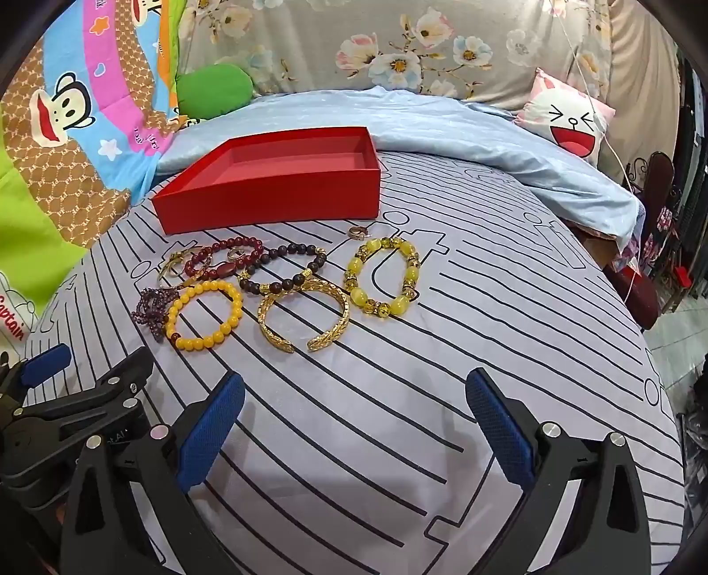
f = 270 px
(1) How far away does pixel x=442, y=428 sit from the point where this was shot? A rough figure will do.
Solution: Its depth is about 12 centimetres.
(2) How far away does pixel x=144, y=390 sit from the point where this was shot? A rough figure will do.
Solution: Its depth is about 13 centimetres.
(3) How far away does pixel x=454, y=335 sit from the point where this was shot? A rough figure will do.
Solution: Its depth is about 16 centimetres.
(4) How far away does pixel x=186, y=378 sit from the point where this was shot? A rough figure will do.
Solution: Its depth is about 14 centimetres.
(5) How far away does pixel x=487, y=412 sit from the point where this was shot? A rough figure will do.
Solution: Its depth is about 9 centimetres.
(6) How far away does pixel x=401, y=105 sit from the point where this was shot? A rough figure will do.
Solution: Its depth is about 76 centimetres.
